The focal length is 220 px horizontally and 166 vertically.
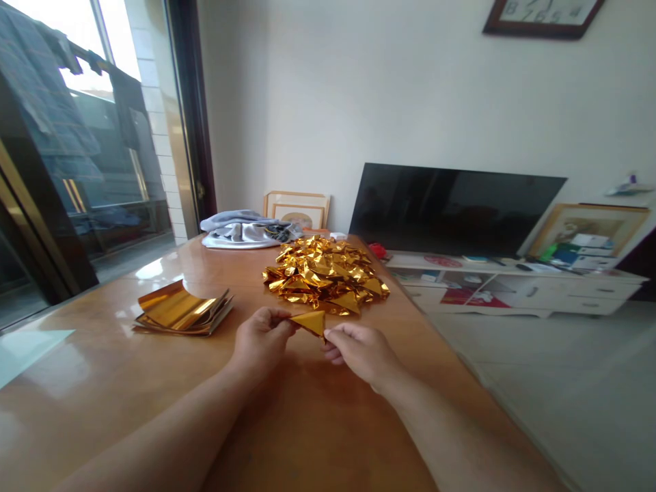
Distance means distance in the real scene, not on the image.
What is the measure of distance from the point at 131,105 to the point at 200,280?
212.3 cm

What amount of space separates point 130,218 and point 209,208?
43.3cm

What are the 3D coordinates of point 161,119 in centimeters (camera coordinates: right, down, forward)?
(-86.6, -87.4, 108.9)

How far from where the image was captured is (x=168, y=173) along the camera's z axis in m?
1.27

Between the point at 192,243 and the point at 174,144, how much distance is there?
0.80 m

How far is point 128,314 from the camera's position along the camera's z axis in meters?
0.41

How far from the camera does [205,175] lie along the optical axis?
1281mm

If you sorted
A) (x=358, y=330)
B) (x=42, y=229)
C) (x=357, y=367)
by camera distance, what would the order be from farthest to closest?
(x=42, y=229) → (x=358, y=330) → (x=357, y=367)

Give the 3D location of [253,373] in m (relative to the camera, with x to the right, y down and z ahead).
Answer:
(-0.089, 0.201, 0.243)

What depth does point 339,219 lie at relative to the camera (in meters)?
1.62

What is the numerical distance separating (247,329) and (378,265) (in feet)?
2.01

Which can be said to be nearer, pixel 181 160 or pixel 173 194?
pixel 181 160

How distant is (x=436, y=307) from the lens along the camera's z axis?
1675mm

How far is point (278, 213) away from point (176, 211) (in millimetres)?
696

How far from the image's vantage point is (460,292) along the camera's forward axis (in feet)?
7.21

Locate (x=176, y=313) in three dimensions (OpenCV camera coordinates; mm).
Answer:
(-301, 179, 397)

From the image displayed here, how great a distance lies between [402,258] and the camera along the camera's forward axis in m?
1.59

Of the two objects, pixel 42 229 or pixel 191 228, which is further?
pixel 191 228

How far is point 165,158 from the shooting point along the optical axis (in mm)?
1222

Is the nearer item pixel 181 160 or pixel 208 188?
pixel 181 160

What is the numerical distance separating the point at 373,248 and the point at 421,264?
36.8cm

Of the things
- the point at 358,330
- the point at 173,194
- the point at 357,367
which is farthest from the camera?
the point at 173,194

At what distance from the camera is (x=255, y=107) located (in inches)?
51.69
